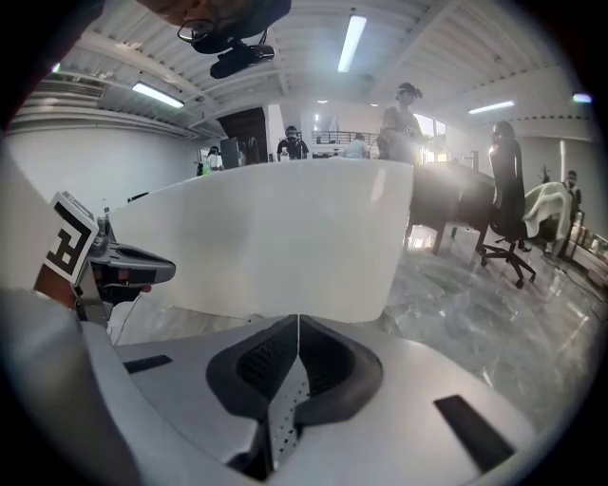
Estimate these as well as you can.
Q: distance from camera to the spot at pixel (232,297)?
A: 50.2 centimeters
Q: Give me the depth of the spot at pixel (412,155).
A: 97.6 centimeters
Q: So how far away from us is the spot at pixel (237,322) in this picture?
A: 53.8 centimeters
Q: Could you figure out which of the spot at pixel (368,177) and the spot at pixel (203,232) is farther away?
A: the spot at pixel (203,232)
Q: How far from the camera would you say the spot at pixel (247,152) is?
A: 356.8 centimeters
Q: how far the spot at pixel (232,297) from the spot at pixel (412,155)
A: 169.8 centimeters
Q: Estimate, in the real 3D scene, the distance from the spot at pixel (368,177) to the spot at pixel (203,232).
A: 48.7 centimeters
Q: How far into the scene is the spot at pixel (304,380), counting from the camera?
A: 32.5 centimeters
